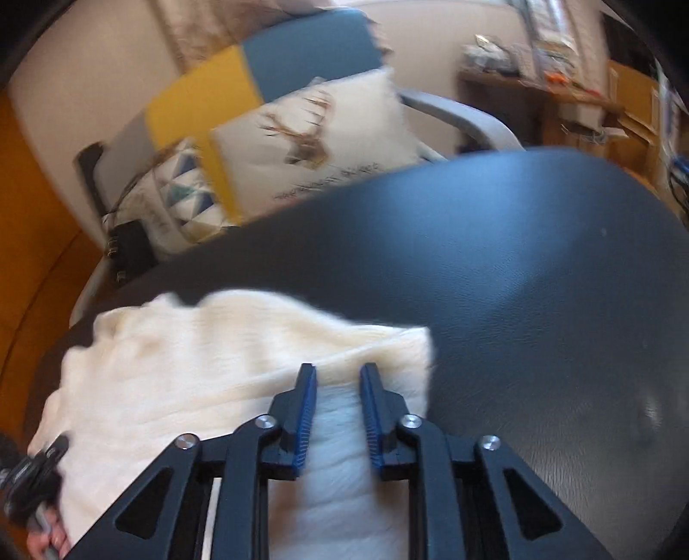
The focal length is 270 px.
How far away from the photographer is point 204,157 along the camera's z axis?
63.4 cm

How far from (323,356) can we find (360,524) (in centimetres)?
8.1

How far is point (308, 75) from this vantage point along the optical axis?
533 mm

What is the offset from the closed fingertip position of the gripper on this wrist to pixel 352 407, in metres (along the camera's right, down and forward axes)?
(0.005, 0.010, -0.020)

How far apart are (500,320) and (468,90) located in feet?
3.738

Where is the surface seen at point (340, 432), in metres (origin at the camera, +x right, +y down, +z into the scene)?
(0.000, 0.056, 0.103)

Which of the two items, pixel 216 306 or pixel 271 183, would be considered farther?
pixel 271 183

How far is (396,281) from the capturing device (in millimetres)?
161

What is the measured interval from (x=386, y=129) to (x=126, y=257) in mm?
786

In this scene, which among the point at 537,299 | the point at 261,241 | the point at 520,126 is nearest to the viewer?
the point at 537,299

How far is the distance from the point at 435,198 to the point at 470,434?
7.21 inches

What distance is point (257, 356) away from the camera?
140mm

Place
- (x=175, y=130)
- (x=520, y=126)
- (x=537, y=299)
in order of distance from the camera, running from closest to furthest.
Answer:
1. (x=537, y=299)
2. (x=175, y=130)
3. (x=520, y=126)

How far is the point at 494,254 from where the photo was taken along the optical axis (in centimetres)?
14.8

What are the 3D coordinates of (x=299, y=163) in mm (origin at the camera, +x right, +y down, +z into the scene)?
(-95, -326, 567)

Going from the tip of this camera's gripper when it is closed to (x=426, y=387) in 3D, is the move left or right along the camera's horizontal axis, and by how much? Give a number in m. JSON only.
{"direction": "right", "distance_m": 0.039}

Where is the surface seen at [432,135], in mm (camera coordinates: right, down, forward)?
(390, -693, 908)

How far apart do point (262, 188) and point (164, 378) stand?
57.2 centimetres

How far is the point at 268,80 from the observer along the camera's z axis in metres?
0.536

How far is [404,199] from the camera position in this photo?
216 millimetres

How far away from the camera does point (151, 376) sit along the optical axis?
156 millimetres

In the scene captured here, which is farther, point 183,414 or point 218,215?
point 218,215

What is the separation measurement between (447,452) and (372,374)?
48mm

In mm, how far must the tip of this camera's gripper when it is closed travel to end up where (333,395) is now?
17

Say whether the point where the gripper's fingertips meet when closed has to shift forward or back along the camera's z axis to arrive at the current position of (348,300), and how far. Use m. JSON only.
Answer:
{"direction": "forward", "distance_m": 0.035}

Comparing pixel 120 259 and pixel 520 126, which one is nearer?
pixel 120 259

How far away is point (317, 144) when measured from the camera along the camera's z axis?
1.785 ft
